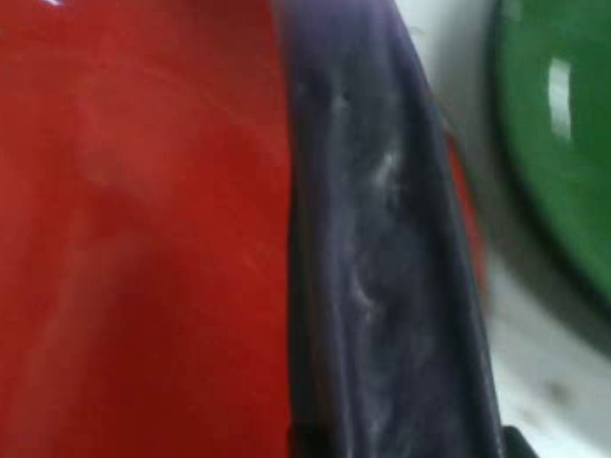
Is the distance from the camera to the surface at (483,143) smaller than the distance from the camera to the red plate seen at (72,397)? No
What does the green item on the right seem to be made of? It seems to be made of a smooth, glossy material such as plastic or glazed ceramic.
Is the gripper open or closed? Open, around an object
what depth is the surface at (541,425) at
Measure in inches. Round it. Approx. 12 inches
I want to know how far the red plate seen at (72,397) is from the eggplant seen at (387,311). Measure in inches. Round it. Approx. 6 inches
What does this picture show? A blurry close-up shows a long, dark purple object resembling an eggplant over a shiny red surface, with a glossy green round item on a white surface to the right.
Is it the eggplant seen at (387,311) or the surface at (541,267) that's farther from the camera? The surface at (541,267)
